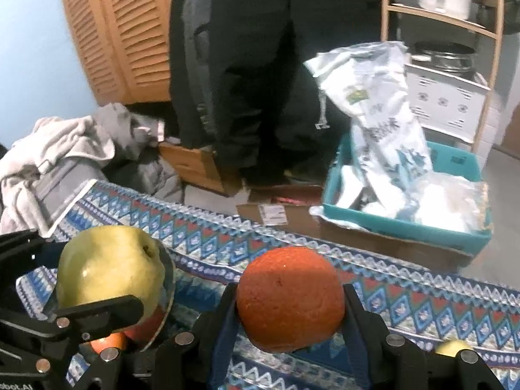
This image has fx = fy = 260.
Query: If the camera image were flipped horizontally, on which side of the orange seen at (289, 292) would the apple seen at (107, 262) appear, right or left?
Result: right
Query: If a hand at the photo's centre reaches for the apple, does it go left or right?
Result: left
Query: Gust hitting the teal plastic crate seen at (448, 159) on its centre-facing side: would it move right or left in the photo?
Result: right
